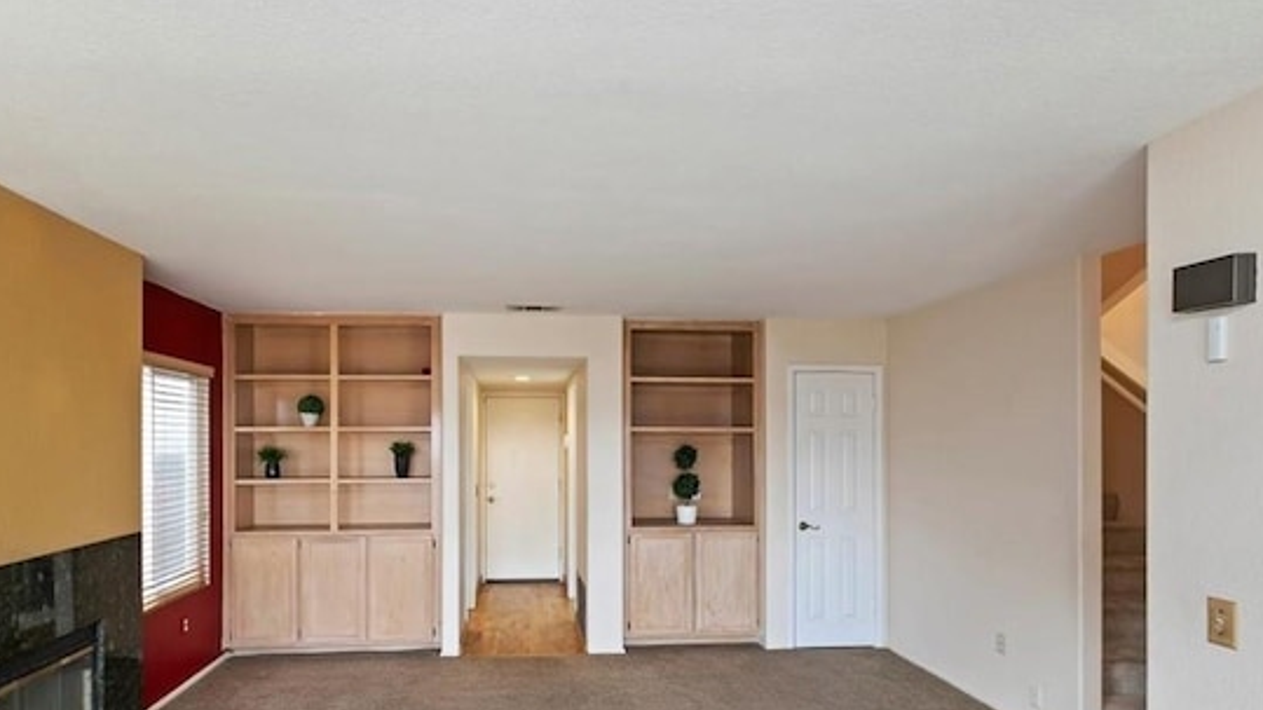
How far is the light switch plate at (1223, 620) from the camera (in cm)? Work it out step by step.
Opposite edges: (1221, 597), (1221, 648)
Real size ≈ 13.3 cm
Size in the image = 648 − 597 = 51 px
Focal length ≈ 720 px
Distance = focal length × real size / size in the image = 720 × 13.3 / 51 = 187.8 cm
